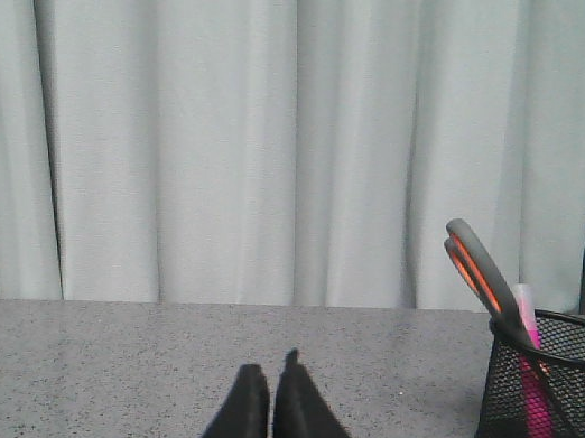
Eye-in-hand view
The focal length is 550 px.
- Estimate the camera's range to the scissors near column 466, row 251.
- Around 14.1 in.
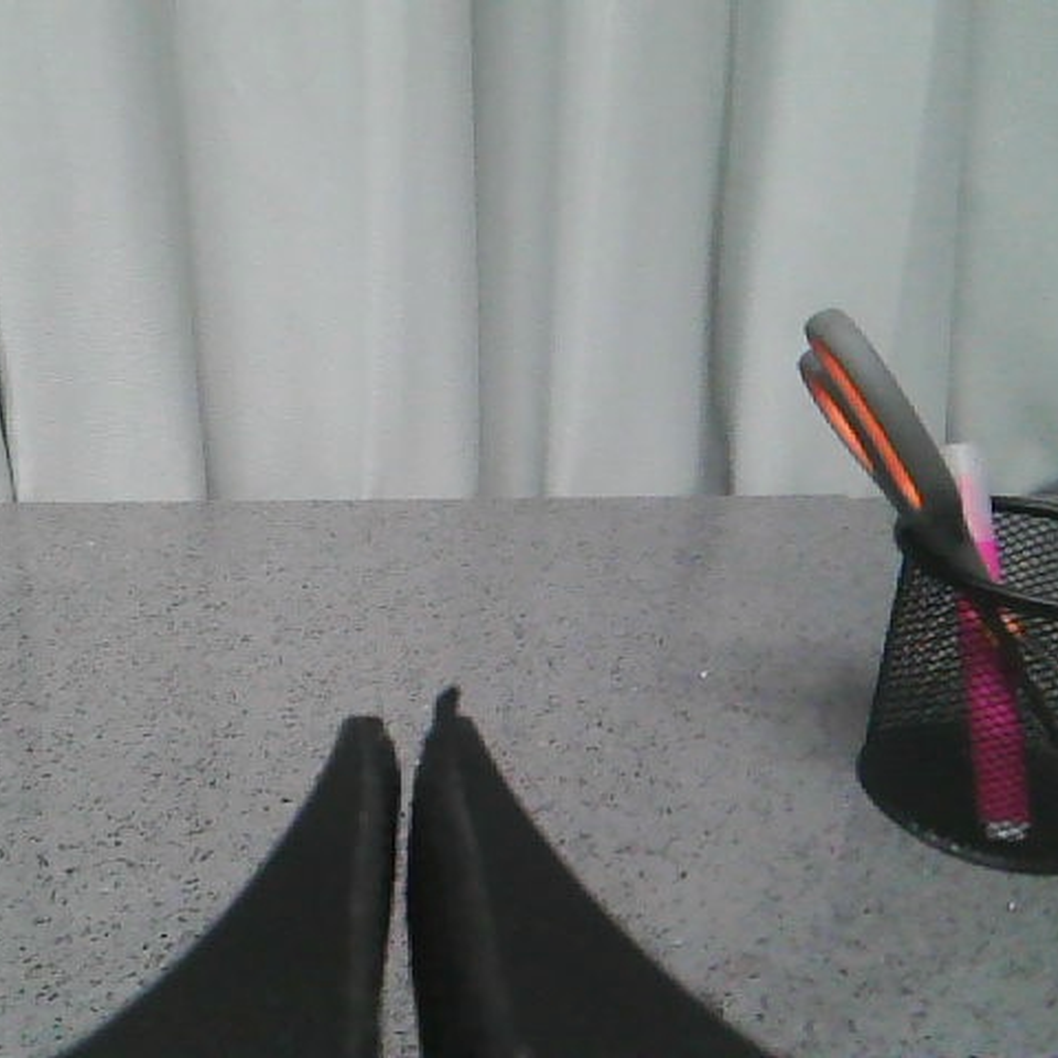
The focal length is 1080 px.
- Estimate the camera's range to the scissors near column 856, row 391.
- Around 12.8 in.
